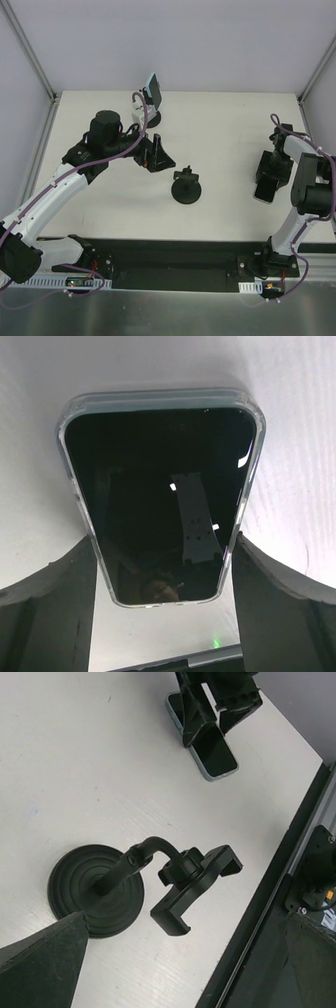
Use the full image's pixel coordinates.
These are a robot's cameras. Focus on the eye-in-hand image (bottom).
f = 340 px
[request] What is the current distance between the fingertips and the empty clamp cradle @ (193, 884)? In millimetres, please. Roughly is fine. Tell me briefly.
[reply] Looks like 77 mm.
